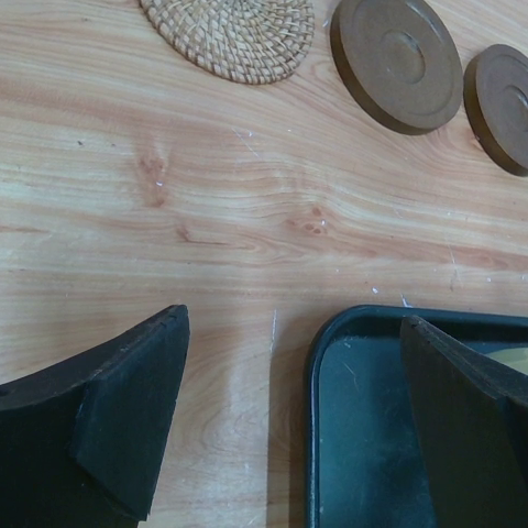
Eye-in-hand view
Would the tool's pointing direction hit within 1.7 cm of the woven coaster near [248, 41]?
no
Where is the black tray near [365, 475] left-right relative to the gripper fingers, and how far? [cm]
3.9 cm right
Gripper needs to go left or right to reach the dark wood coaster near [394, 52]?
right
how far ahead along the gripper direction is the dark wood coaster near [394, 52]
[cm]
21.8 cm
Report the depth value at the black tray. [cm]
23.0 cm
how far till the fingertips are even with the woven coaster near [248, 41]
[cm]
16.7 cm
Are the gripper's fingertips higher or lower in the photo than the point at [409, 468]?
higher
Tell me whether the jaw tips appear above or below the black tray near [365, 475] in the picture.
above
